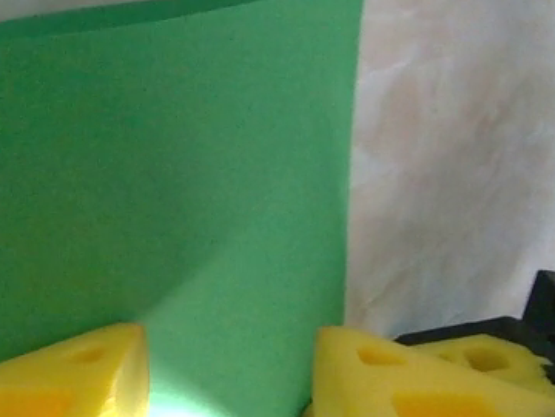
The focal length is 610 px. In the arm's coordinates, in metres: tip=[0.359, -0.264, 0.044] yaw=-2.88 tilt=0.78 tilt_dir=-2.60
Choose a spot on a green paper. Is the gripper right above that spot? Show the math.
Green paper: at (137, 162)
Going straight down, the gripper lands at: (158, 309)
Gap right in the picture ≈ -0.005 m
Gap up in the picture ≈ 0.028 m
Picture right, in the arm's axes = (cos(yaw), sin(yaw)) = (cos(-2.88), sin(-2.88)) = (-0.966, -0.259)
Picture up, in the arm's axes = (-sin(yaw), cos(yaw)) = (0.259, -0.966)
Move = gap right × picture right + gap up × picture up = -0.005 × (-0.966, -0.259) + 0.028 × (0.259, -0.966) = (0.012, -0.026) m
New position = tip + move = (0.359, -0.264) + (0.012, -0.026) = (0.371, -0.290) m
Length of the move = √(0.012² + (-0.026)²) = 0.029 m
Lined up (within 0.02 m)? 0.029 ≥ 0.02, so no
